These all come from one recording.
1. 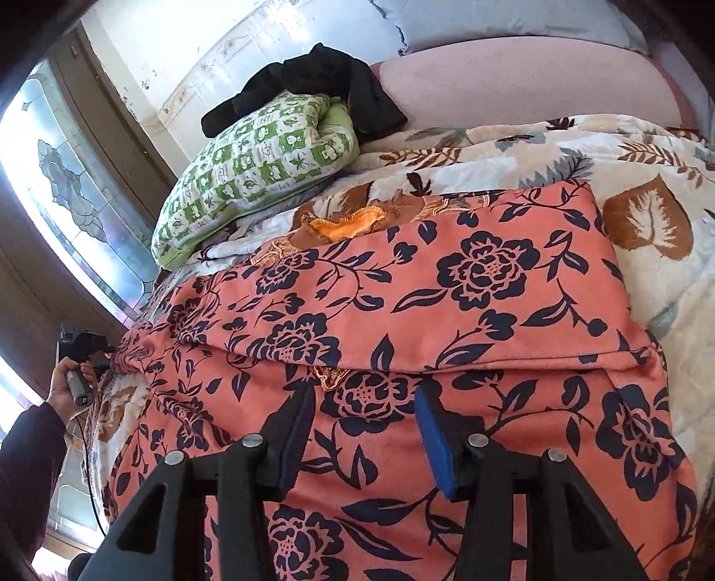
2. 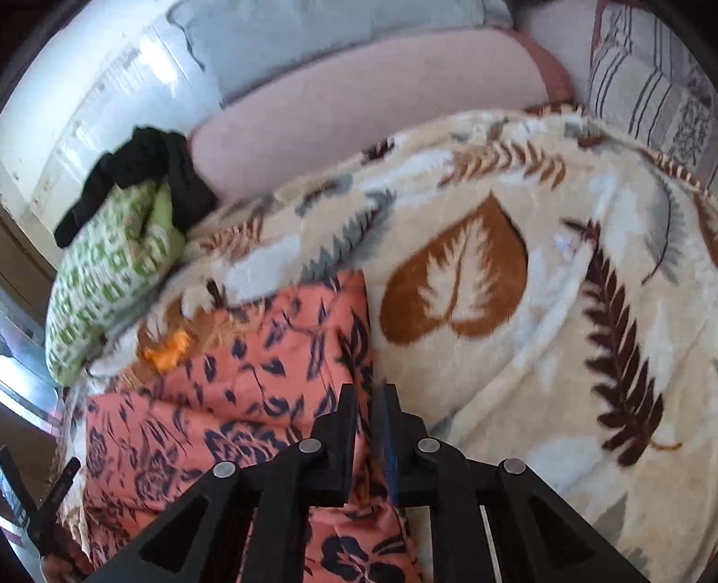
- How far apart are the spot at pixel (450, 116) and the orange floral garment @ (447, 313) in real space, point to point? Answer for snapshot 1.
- Just about 39 cm.
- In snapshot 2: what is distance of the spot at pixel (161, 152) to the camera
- About 39 cm.
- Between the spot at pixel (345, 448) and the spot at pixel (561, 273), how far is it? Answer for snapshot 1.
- Around 16 cm.
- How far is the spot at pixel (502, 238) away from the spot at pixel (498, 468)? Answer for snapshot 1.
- ~18 cm
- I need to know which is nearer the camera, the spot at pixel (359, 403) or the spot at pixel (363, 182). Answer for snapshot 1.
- Looks like the spot at pixel (359, 403).
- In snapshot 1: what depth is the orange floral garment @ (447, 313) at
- The depth is 17 cm.
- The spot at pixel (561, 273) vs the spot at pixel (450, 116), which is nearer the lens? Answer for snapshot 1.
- the spot at pixel (561, 273)
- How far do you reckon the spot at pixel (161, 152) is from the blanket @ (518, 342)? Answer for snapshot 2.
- Around 61 cm.
